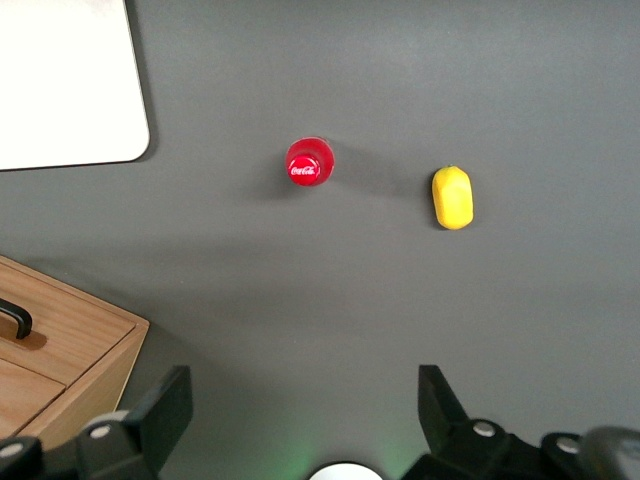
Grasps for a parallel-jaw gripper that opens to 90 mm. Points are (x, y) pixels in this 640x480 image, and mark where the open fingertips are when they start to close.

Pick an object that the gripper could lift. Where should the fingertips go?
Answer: [[282, 143], [337, 181]]

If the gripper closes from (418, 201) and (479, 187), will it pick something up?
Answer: Yes

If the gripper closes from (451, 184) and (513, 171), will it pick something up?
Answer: No

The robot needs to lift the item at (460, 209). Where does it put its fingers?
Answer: [[422, 182], [476, 209]]

